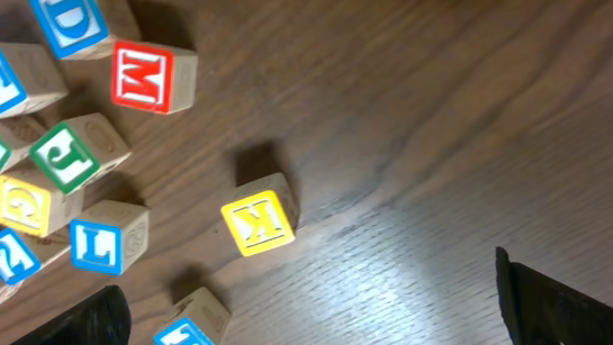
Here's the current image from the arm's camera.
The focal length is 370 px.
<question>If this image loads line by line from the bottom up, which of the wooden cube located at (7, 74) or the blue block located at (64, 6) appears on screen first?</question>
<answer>The wooden cube</answer>
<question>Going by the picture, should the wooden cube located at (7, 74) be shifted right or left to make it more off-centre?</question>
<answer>Left</answer>
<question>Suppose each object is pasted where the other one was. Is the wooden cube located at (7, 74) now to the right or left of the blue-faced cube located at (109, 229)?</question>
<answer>Right</answer>
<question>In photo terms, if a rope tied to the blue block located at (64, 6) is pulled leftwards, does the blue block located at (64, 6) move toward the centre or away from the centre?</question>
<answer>Away from the centre</answer>
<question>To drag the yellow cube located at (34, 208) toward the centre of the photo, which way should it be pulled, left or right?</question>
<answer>Right</answer>
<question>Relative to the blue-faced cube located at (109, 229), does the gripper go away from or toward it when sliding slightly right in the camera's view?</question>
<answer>Away from</answer>
